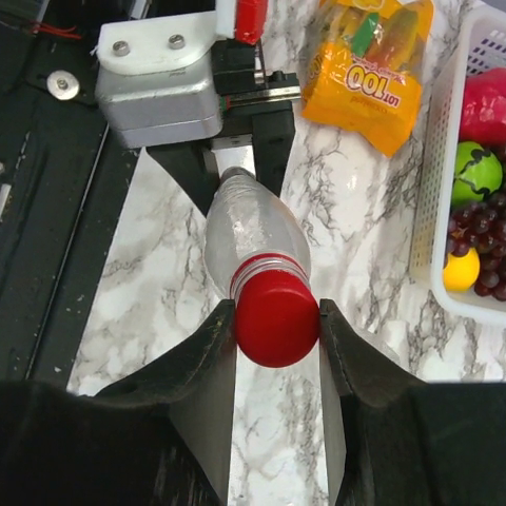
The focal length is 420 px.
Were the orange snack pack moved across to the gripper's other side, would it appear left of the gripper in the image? yes
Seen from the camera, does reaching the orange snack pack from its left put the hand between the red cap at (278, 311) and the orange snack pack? yes
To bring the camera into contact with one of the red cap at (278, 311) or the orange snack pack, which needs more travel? the orange snack pack
